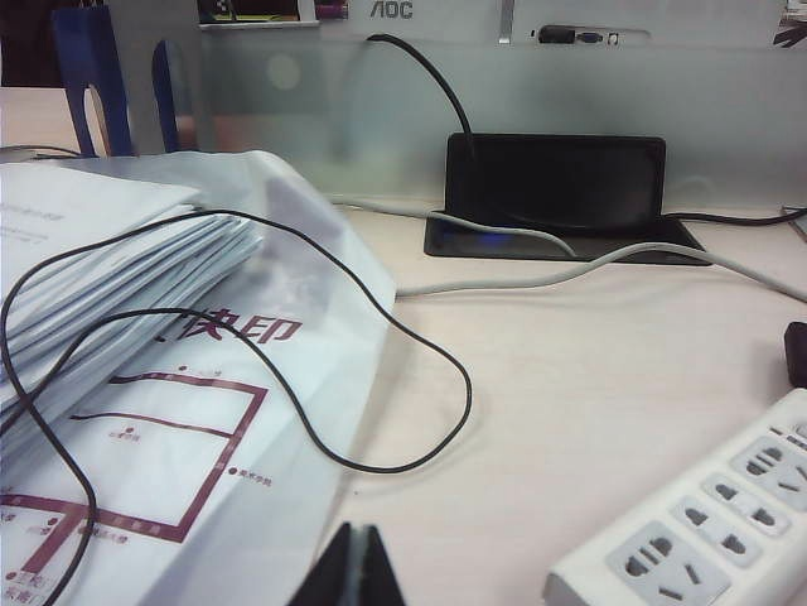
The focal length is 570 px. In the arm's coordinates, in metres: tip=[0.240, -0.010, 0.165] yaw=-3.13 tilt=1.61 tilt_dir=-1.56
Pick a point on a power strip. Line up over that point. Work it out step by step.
Power strip: pixel (719, 539)
Where the gripper would land: below the picture
Error right in the picture: about 0.127 m
Error up in the picture: about 0.098 m
Picture right, in the arm's axes = (cos(yaw), sin(yaw)) = (cos(-3.13), sin(-3.13)) = (-1.000, -0.012)
Picture up, in the arm's axes = (-sin(yaw), cos(yaw)) = (0.012, -1.000)
Move = error right * picture right + error up * picture up = 0.127 * (-1.000, -0.012) + 0.098 * (0.012, -1.000) = (-0.126, -0.100) m
New position = tip + move = (0.240, -0.010) + (-0.126, -0.100) = (0.114, -0.110) m
Length of the move = sqrt((-0.126)^2 + (-0.100)^2) = 0.161 m
Lined up to begin with (within 0.02 m)? 0.161 >= 0.02, so no
